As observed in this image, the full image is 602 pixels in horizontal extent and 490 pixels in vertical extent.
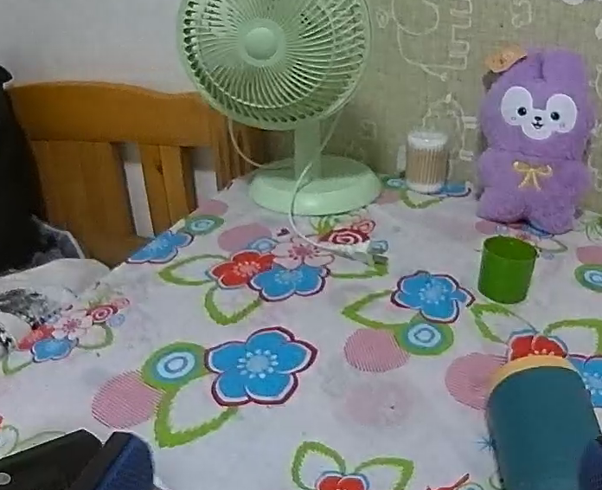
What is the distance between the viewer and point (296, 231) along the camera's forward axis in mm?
605

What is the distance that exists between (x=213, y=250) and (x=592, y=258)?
1.384 ft

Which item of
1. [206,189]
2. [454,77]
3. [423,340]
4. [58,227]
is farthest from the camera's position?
[58,227]

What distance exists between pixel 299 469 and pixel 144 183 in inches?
30.02

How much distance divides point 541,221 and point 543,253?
0.055 m

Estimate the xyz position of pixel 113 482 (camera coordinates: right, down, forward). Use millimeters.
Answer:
(-38, 45, 92)

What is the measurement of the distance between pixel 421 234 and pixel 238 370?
28.6cm

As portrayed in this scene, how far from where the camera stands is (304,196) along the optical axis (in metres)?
0.651

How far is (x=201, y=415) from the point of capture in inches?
14.26

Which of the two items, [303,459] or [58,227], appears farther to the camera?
[58,227]

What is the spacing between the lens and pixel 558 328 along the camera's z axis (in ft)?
1.396

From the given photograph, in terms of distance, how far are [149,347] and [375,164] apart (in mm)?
459

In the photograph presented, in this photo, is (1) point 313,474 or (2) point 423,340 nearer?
(1) point 313,474

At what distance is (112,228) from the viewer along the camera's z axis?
102.1 centimetres

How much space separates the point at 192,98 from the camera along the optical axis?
800 mm

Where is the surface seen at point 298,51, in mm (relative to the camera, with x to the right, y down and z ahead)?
(-6, -197, 520)

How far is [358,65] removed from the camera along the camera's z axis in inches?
21.16

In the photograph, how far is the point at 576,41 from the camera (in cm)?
57.2

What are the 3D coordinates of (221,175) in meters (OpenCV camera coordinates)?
(-0.125, -0.110, 0.829)

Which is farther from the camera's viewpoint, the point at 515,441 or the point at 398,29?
the point at 398,29

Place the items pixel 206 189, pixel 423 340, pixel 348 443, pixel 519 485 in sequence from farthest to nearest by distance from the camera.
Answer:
pixel 206 189
pixel 423 340
pixel 348 443
pixel 519 485

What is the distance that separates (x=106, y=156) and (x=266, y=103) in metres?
0.497

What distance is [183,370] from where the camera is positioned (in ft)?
1.332
